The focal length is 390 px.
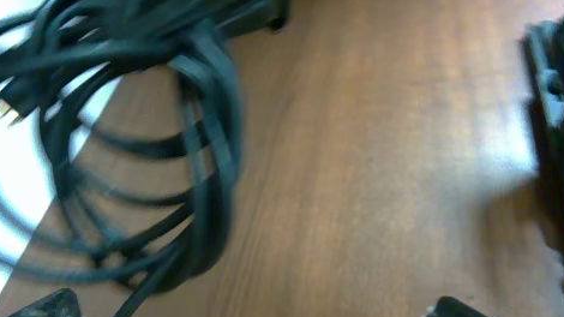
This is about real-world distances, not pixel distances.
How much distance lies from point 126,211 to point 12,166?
209 millimetres

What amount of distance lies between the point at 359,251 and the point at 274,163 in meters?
0.181

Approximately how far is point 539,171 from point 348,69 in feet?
0.990

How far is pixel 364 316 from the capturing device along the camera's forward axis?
0.392 metres

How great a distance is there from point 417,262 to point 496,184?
4.94 inches

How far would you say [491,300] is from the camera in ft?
1.203

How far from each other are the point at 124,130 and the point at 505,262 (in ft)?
2.089

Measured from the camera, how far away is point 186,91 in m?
0.172

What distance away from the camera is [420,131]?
51.0 cm

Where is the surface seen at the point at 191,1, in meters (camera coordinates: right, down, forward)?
(-0.041, -0.070, 0.175)

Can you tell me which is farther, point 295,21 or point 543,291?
point 295,21

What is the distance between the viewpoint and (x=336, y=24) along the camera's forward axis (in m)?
0.707

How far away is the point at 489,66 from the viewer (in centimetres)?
54.0

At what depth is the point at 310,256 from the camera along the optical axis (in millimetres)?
450

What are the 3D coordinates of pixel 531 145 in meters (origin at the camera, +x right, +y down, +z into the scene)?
(0.279, -0.014, 0.450)

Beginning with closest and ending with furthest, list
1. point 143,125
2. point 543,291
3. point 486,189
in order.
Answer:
point 543,291 < point 486,189 < point 143,125

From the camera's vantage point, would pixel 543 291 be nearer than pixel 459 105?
Yes

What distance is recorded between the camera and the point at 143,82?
2.639 ft

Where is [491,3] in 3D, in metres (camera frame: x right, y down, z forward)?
(0.317, -0.235, 0.613)

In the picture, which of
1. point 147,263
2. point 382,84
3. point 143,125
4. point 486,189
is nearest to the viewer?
point 147,263

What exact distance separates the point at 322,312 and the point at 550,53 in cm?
32.6

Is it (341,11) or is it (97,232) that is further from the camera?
(341,11)

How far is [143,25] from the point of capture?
17.2cm
